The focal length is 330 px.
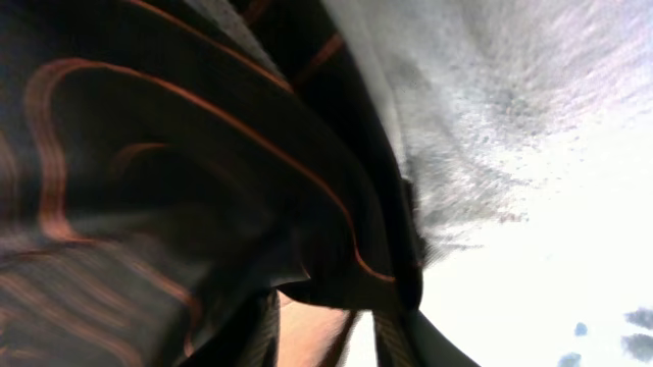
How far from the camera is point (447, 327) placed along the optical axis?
0.367 ft

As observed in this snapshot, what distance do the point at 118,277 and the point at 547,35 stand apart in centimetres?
11.5

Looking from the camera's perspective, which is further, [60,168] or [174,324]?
[174,324]

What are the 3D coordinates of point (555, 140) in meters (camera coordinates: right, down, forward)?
(0.044, -0.008, 0.062)

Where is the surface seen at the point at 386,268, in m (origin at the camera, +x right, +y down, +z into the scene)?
(0.016, 0.022, 0.086)

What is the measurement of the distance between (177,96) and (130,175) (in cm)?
2.5

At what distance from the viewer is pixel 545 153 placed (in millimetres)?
65

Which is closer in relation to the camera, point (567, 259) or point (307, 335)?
point (567, 259)

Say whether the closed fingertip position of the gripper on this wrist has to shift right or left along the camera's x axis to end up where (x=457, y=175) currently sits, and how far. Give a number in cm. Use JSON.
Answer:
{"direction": "right", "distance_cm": 3.1}

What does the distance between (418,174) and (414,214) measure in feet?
0.035

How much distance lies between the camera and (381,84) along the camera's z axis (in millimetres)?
67

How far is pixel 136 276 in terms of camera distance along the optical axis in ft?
0.310

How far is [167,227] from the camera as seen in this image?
0.085 metres

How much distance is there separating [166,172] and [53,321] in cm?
7.1

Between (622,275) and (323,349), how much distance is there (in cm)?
9.3

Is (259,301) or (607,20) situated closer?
(607,20)

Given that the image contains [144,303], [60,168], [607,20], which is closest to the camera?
[607,20]

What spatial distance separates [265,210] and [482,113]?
0.053 m

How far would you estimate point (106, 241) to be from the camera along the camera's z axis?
0.087 m

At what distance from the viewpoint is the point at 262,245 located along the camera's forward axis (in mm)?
87

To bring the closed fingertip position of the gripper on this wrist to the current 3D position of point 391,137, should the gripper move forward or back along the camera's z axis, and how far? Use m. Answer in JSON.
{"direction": "back", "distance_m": 0.022}

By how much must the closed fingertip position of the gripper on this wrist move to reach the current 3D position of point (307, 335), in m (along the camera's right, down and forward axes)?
(-0.005, 0.019, 0.020)

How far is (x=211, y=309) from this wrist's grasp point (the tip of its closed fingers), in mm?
34

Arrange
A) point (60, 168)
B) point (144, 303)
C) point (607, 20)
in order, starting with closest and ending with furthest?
point (607, 20) → point (60, 168) → point (144, 303)

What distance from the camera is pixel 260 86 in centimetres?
6.6

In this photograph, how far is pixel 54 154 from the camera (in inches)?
2.87

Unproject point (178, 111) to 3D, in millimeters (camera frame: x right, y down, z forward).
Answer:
(-30, -15, 69)
